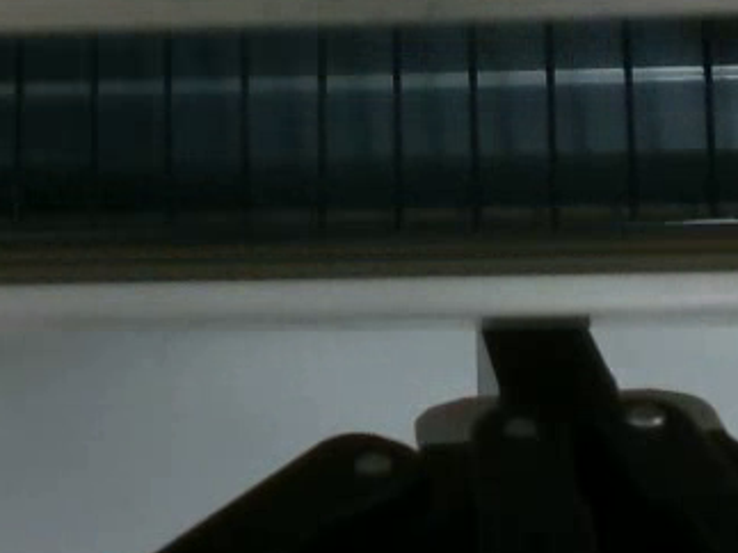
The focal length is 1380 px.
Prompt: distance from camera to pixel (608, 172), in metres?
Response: about 0.451 m

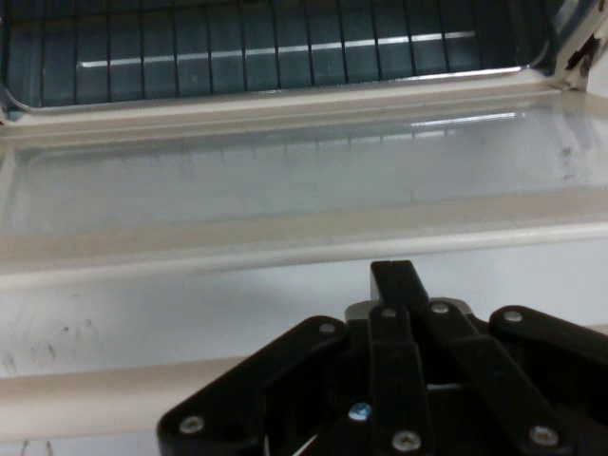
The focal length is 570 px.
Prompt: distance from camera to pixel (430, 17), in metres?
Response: about 0.444 m

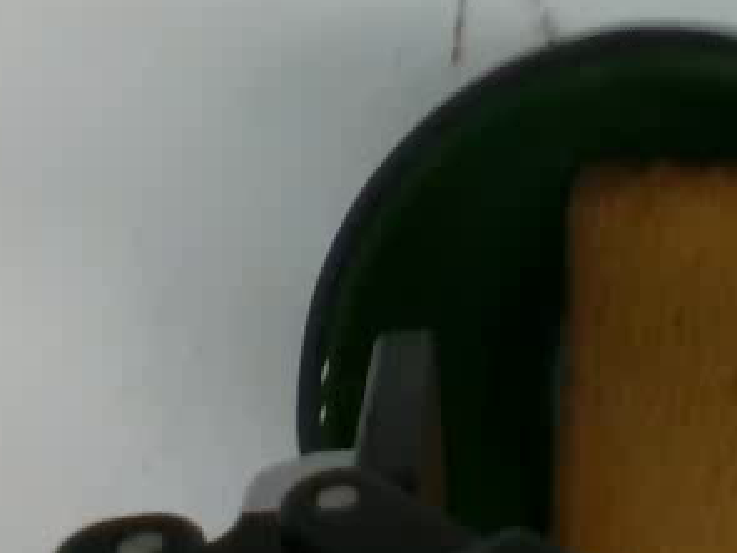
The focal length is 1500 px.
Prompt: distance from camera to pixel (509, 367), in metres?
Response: about 0.341 m

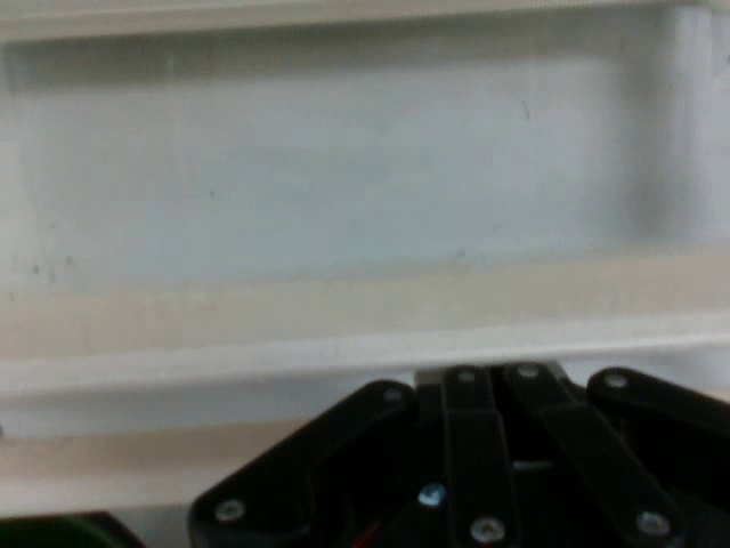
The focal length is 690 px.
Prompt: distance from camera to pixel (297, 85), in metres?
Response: about 0.391 m

